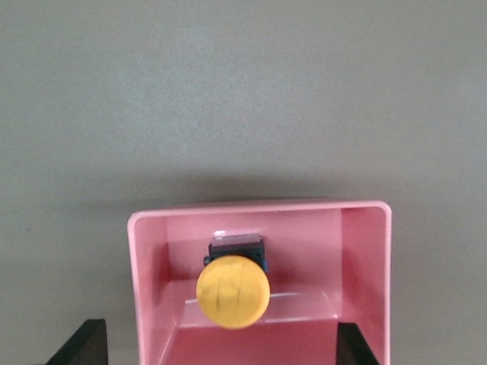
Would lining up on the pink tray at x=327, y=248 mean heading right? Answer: Yes.
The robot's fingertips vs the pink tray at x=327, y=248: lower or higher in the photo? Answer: Lower.
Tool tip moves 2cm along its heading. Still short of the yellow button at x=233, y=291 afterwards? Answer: Yes.
